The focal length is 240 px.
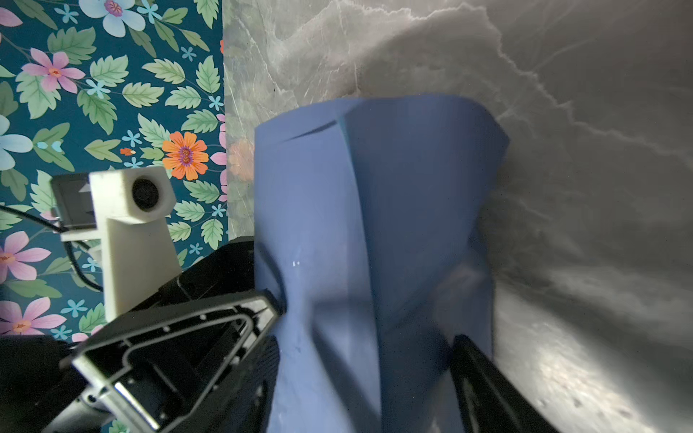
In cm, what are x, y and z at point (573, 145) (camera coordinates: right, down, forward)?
(8.4, -2.4, 9.6)

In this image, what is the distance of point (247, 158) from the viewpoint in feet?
1.408

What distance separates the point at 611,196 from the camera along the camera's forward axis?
8.9cm

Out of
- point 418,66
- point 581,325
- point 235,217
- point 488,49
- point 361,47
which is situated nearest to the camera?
point 581,325

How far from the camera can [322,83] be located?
9.18 inches

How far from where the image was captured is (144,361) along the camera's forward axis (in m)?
0.113

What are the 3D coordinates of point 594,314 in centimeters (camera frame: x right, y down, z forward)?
(9.0, 3.8, 9.4)

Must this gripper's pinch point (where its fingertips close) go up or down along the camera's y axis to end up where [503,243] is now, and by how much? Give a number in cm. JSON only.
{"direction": "up", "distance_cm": 3.5}

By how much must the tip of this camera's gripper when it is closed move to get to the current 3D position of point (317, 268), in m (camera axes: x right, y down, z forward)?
(-0.017, -0.028, 0.003)

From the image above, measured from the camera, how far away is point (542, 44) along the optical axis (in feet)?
0.335

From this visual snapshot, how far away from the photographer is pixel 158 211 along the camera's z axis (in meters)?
0.160

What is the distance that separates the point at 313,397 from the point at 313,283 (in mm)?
46

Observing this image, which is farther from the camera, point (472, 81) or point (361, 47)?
point (361, 47)

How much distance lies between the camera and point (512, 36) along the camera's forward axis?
11.0 cm

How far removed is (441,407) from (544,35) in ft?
0.479

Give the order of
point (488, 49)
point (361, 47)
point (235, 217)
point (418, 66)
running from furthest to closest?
point (235, 217)
point (361, 47)
point (418, 66)
point (488, 49)

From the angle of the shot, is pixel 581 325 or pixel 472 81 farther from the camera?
pixel 472 81

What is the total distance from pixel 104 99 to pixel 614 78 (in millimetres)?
743

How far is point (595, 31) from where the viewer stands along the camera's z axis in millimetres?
90

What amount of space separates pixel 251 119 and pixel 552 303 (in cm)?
44.1

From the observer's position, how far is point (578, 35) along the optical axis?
0.306ft

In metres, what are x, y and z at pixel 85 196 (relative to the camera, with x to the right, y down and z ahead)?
(-0.156, -0.007, 0.135)

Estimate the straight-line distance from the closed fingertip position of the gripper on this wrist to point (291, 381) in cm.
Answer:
4.8

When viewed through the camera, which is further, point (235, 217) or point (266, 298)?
point (235, 217)

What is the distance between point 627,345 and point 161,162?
0.741m

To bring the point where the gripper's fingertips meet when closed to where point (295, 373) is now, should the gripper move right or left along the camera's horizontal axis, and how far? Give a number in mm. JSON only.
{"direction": "left", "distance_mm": 30}

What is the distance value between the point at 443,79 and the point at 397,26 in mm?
55
